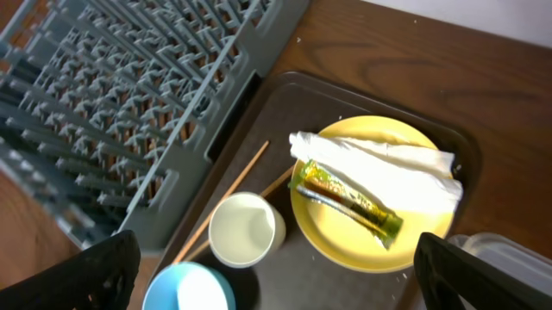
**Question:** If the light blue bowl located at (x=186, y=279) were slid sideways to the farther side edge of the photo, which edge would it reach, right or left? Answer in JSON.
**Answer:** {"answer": "right"}

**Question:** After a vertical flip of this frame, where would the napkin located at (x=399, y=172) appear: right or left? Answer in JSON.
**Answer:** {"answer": "right"}

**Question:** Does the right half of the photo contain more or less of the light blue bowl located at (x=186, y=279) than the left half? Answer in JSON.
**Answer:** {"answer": "less"}

